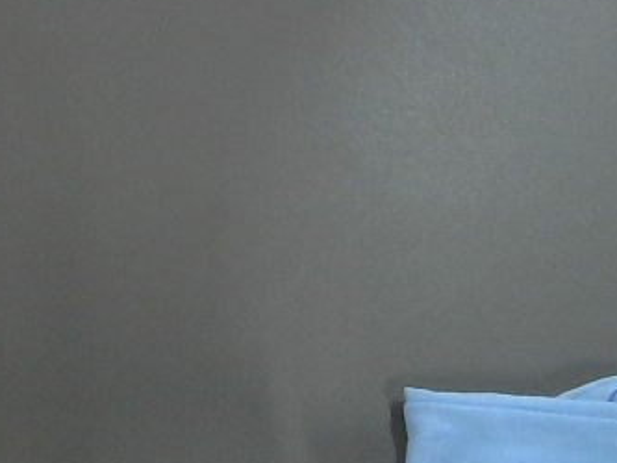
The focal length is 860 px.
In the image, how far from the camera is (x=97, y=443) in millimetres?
226

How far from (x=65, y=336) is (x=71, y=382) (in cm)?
1.2

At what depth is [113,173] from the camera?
9.79 inches

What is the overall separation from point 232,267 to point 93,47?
0.08 meters

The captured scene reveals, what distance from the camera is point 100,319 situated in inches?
9.26

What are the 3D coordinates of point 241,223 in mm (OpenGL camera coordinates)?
(-19, 3, -252)

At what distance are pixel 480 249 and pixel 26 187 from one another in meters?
0.14

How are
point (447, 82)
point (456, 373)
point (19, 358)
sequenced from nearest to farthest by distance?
point (19, 358) < point (456, 373) < point (447, 82)

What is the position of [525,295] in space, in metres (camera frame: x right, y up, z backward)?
(0.066, -0.019, -0.264)

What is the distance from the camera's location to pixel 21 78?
0.825 feet

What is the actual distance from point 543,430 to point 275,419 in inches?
2.96

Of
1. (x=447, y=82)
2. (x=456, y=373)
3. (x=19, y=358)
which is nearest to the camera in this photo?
(x=19, y=358)

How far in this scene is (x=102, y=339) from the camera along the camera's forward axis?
234 millimetres

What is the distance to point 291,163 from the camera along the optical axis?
0.26 metres

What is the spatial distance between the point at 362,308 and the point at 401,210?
34 millimetres

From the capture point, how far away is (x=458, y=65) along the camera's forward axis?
0.937ft

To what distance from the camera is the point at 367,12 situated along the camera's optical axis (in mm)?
285

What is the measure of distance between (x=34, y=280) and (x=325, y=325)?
0.08 meters

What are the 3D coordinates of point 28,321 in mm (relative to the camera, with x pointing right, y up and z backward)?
(-74, -24, -231)

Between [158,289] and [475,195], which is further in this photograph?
[475,195]

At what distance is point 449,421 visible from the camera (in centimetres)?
24.2

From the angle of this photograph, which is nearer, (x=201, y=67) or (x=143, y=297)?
(x=143, y=297)
